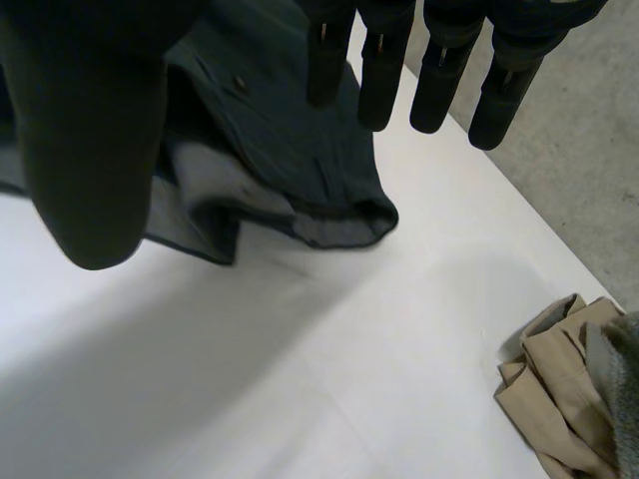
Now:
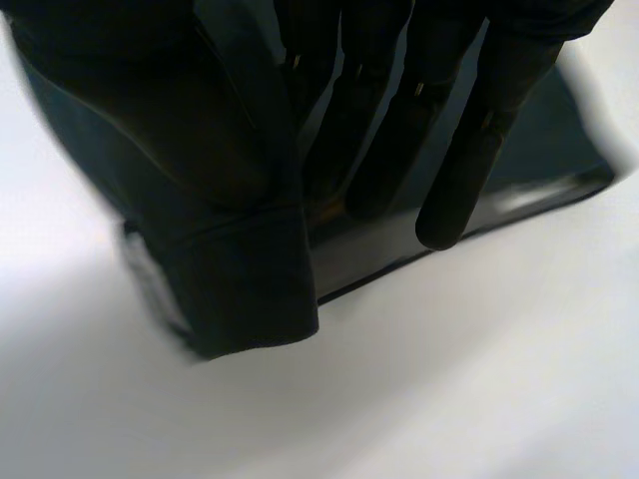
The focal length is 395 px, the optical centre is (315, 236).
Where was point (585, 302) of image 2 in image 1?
[407, 319]
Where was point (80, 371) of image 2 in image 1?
out of view
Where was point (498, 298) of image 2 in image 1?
[331, 339]
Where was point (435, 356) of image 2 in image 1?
[281, 418]
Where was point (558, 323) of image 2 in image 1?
[389, 346]
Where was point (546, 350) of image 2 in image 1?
[384, 375]
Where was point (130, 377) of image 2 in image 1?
out of view
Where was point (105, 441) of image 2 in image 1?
out of view
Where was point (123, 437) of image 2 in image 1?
out of view
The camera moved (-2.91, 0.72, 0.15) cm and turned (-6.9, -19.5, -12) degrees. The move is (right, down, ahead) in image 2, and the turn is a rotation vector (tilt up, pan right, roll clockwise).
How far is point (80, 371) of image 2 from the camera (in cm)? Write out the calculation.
Same point in image 1: out of view, so can't triangulate
Depth by eye ≈ 16.2 cm
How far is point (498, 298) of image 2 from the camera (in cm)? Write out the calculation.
Same point in image 1: (331, 339)
Lens distortion: small
Without the rotation = (331, 339) rotated by (6.9, 19.5, 12) degrees = (451, 310)
Shift in x = 451 - 498 = -47 px
Pixels from centre = 451 - 315 = 136 px
Depth = (focal length × move right - pixels from centre × move ahead) / shift = (395 × (-2.91) - 136 × 0.15) / (-47) = (-1149.45 - 20.4) / (-47) = -1169.85 / (-47) = 24.9 cm
